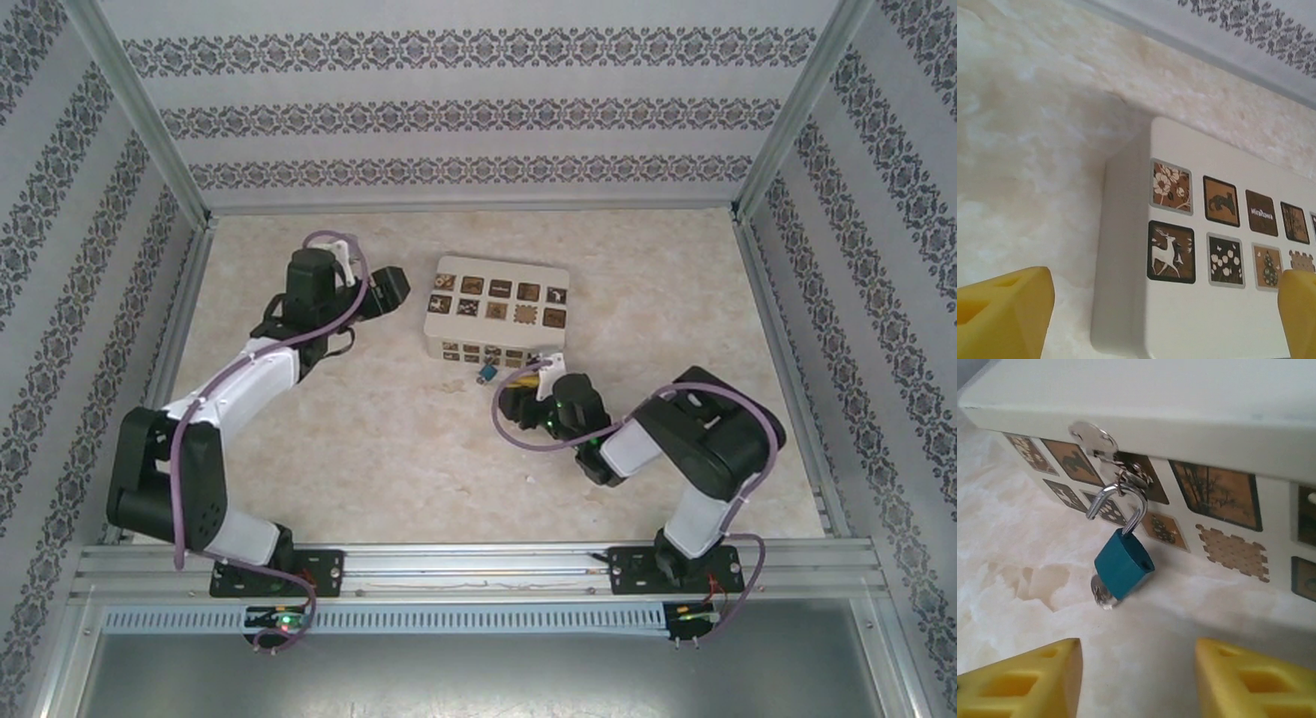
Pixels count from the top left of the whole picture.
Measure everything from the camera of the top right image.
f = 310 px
end effector centering move for the box at (1224, 327) (inches; positive means left and down) ... -1.6, 4.7
TCP approach offset of the box at (1224, 327) (inches) ... 3.0
